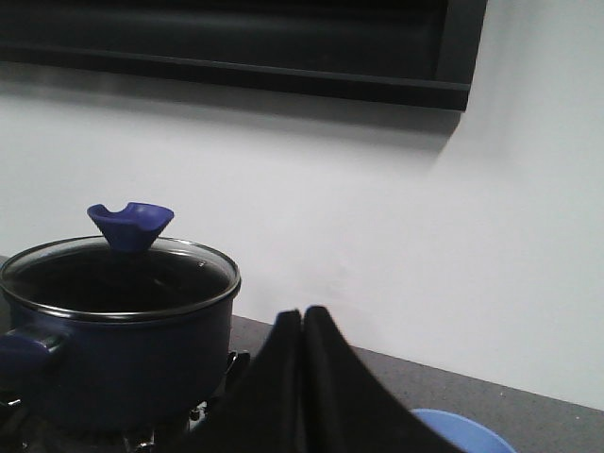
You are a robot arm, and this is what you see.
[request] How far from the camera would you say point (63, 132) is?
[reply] 0.688 m
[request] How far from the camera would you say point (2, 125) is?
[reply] 0.718 m
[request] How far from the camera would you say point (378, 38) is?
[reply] 0.504 m
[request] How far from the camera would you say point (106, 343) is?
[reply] 0.291 m
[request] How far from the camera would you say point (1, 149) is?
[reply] 0.727 m
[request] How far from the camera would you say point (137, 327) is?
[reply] 0.291 m
